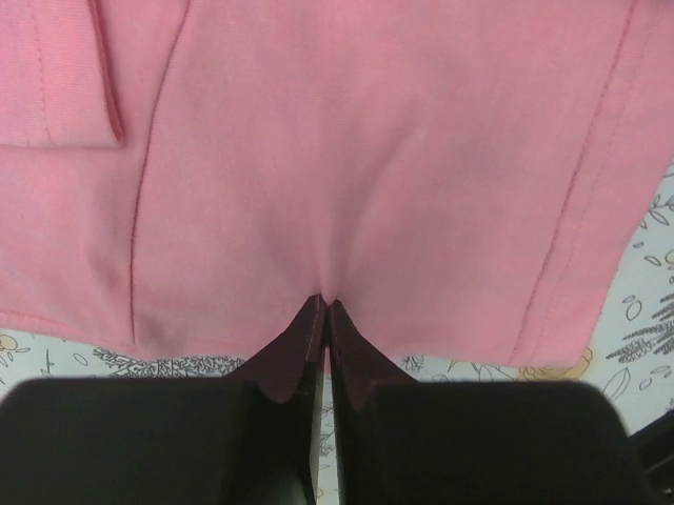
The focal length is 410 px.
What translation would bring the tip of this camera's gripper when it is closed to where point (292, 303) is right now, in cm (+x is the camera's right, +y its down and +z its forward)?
(-1.2, -0.1, -0.1)

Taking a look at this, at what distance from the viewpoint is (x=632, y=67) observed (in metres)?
0.106

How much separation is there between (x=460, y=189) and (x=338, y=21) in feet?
0.191

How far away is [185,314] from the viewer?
152mm

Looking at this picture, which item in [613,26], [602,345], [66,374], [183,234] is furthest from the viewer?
[66,374]

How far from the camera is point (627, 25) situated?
0.335ft

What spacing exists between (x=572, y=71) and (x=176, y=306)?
14.4cm

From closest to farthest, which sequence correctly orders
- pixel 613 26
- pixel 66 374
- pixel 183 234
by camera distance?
1. pixel 613 26
2. pixel 183 234
3. pixel 66 374

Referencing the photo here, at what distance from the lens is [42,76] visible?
10.6 centimetres

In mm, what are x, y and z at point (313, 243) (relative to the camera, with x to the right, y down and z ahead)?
(-5, -4, 136)

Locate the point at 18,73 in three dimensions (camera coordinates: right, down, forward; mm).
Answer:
(-81, -48, 106)

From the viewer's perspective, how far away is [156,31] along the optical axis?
104mm

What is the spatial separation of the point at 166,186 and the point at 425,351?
0.109 metres

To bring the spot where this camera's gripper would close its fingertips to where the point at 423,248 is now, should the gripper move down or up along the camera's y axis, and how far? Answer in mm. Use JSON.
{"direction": "up", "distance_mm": 20}

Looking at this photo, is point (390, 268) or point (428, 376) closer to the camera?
point (390, 268)

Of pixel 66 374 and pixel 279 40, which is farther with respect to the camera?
pixel 66 374

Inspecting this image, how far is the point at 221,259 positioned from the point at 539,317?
112mm

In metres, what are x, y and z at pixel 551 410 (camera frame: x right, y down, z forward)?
(0.017, 0.012, 0.031)

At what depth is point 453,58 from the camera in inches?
4.23

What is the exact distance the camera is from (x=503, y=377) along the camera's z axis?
6.61 inches

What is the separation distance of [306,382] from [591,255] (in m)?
0.107

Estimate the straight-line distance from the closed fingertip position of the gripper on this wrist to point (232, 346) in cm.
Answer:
4.2

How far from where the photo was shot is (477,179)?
123 mm

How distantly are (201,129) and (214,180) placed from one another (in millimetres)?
15

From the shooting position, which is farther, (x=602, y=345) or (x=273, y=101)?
(x=602, y=345)

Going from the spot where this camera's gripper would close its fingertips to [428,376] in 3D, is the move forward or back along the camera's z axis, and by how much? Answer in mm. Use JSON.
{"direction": "forward", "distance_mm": 20}

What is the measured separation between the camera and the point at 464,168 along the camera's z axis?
12.1 cm
